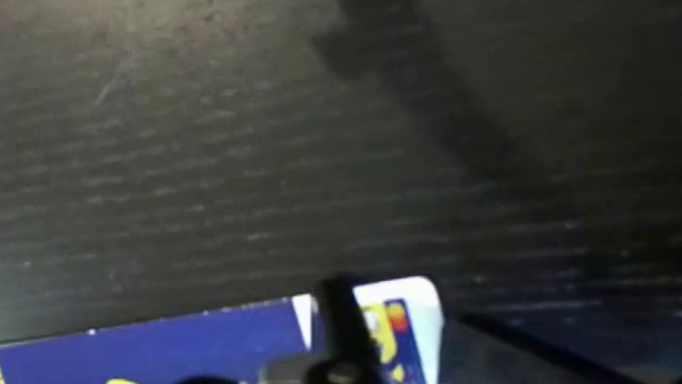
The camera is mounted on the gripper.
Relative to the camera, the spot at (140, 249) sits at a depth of 19 centimetres.
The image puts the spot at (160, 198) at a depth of 18 centimetres.
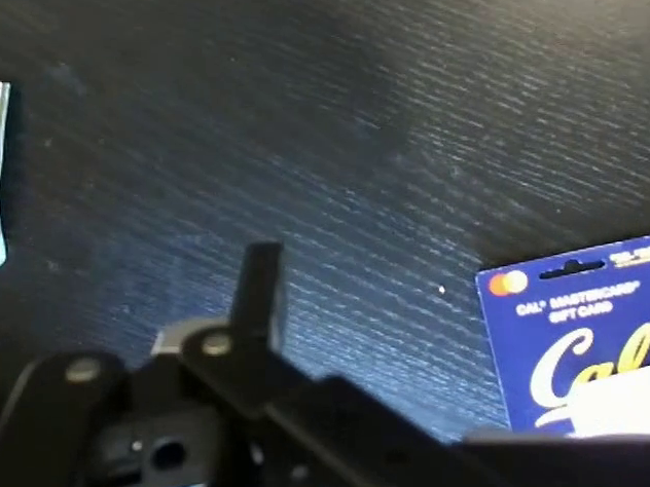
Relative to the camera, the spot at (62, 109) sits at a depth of 36 centimetres.
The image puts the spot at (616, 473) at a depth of 9 centimetres.
